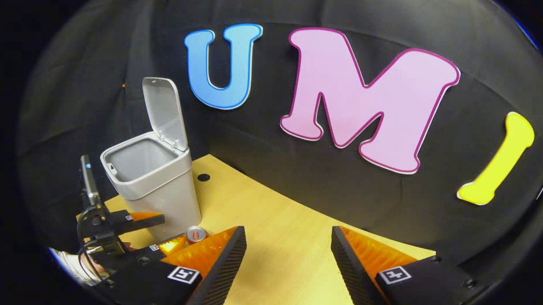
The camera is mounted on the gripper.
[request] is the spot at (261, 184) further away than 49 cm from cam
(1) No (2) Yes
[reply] (2)
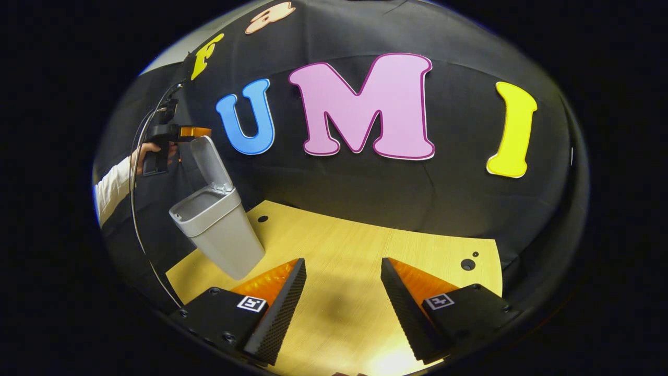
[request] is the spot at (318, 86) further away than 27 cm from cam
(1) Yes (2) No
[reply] (1)
